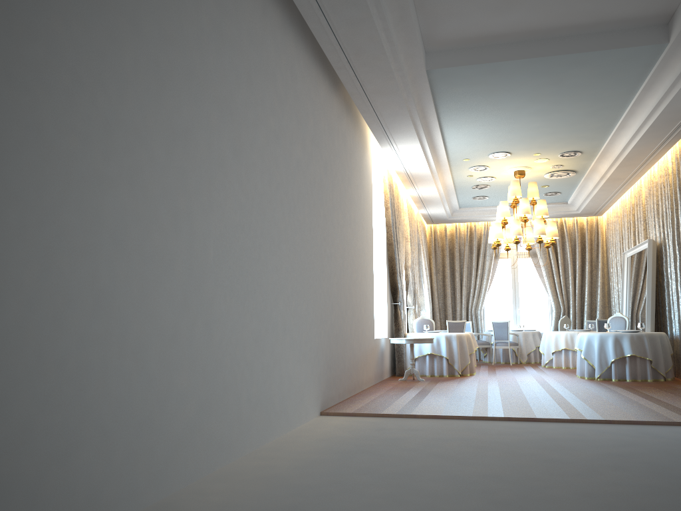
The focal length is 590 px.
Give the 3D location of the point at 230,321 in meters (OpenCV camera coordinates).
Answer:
(-0.84, 0.50, 4.50)

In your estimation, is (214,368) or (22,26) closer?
(22,26)

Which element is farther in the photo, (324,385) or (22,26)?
(324,385)

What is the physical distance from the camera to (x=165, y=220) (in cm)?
364

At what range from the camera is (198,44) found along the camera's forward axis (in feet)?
13.6

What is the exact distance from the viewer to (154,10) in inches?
142

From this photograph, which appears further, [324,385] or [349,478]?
[324,385]

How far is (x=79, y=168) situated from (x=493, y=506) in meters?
2.84

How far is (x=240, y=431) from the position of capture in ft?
15.1

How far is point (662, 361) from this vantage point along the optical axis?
1024 centimetres

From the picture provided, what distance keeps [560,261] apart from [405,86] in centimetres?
1089

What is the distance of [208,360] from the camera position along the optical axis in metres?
4.12

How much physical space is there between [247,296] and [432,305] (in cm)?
1328

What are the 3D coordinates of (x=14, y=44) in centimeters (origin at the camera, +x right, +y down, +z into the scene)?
(-138, -89, 250)

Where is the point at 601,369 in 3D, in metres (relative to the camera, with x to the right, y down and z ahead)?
(4.63, 2.02, 10.45)

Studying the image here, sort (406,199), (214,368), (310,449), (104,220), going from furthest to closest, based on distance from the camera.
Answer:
(406,199) → (310,449) → (214,368) → (104,220)

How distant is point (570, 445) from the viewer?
4.96 m

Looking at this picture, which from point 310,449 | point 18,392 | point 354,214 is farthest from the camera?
point 354,214

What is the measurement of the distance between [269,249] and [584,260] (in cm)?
1390

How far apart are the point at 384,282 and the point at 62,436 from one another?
9194 millimetres

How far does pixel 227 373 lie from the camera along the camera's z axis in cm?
442

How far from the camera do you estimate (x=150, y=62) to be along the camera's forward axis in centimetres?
354

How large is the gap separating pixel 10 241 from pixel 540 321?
75.6ft
